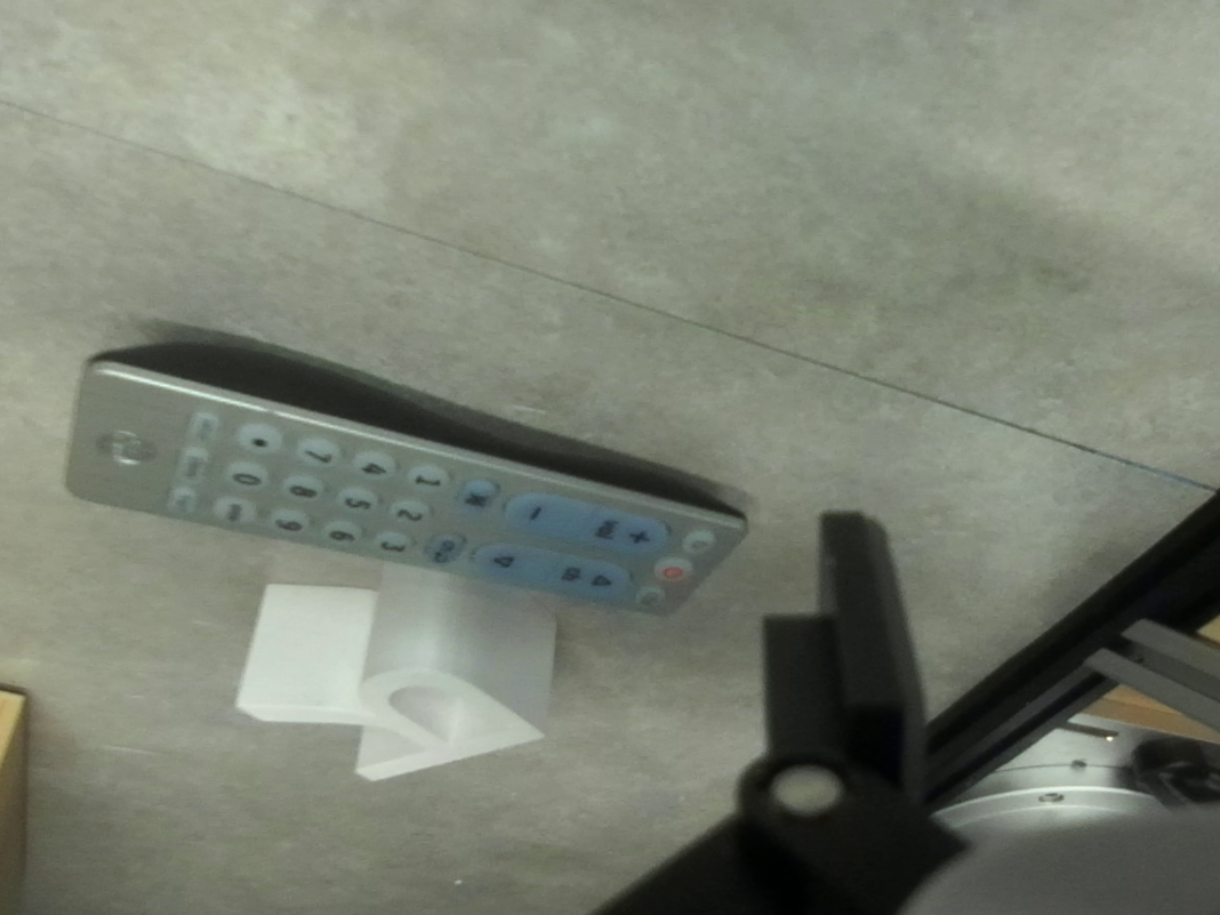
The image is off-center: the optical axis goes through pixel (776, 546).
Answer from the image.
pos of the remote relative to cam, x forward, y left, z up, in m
0.265, 0.117, 0.023
